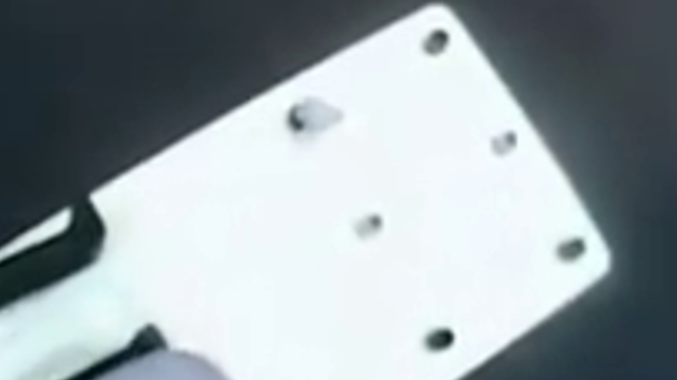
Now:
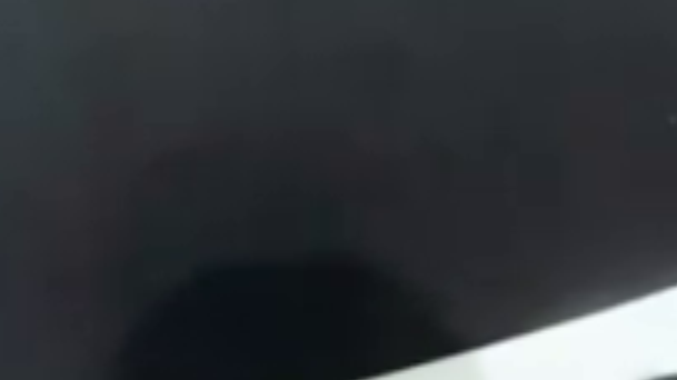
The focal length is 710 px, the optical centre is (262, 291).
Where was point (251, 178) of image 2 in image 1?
[256, 8]
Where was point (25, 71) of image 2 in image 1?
out of view
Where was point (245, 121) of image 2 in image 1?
out of view
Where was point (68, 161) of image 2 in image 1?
[171, 17]
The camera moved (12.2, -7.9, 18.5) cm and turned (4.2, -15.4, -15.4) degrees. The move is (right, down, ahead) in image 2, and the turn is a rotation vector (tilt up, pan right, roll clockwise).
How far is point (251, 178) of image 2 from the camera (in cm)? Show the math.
In image 1: (256, 8)
Lens distortion: too large to triangulate
Depth by eye ≈ 14.2 cm
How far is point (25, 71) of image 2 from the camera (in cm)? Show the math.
In image 1: out of view, so can't triangulate
Depth by eye ≈ 16.1 cm
